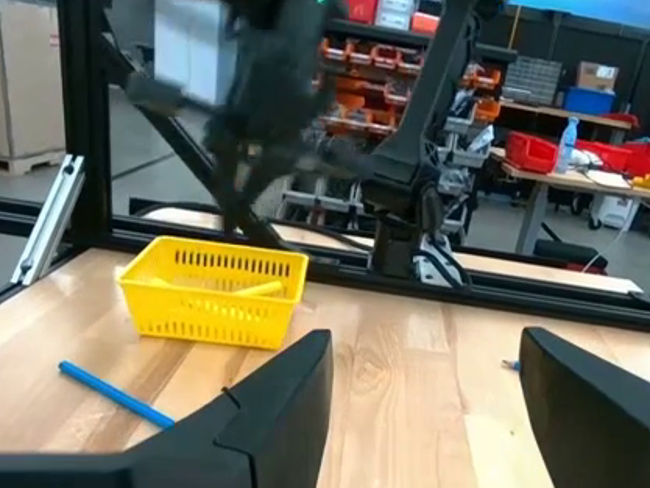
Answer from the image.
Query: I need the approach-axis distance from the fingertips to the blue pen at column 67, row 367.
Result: 22.7cm along the approach axis.
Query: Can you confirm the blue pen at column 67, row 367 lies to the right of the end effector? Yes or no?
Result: No.
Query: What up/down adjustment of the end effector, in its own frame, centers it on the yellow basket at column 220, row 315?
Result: Go 14.0cm down.
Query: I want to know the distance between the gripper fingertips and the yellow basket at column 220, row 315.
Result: Distance is 35.6cm.
